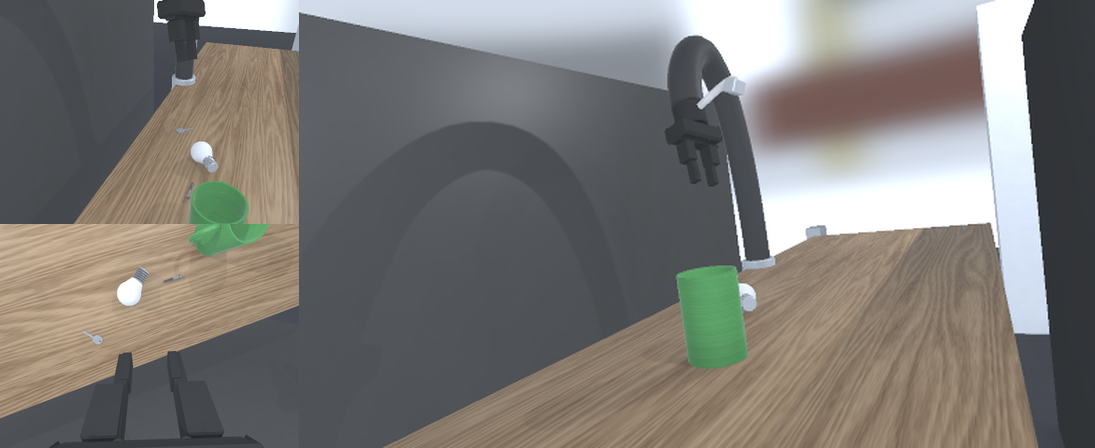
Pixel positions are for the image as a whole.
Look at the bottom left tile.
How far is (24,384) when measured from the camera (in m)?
0.373

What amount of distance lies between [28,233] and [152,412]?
68.4cm

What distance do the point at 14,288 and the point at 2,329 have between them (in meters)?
0.088

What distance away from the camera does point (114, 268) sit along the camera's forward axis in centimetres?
34.5

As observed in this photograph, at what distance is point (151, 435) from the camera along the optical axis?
1.956 feet

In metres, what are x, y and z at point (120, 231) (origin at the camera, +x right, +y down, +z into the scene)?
(-0.058, -0.209, 0.328)

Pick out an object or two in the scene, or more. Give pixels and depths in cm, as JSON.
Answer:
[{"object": "key", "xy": [94, 338], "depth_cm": 37.4}, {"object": "bolt", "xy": [172, 278], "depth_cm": 36.9}, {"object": "bulb", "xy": [132, 288], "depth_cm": 31.8}, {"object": "mug", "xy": [225, 236], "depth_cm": 27.6}]

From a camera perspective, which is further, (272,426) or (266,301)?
(272,426)

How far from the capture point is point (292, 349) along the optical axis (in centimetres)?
80.1

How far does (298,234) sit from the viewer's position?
1.342 ft

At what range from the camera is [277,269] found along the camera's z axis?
0.424 meters

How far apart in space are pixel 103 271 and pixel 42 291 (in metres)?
0.128

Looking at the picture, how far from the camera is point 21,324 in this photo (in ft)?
1.109

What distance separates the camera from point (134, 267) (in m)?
0.352

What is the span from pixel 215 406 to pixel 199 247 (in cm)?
55.4

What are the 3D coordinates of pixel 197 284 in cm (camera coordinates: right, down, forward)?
(11.3, -12.2, 39.1)

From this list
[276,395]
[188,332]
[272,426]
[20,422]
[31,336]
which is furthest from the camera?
[20,422]

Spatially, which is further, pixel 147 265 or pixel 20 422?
pixel 20 422
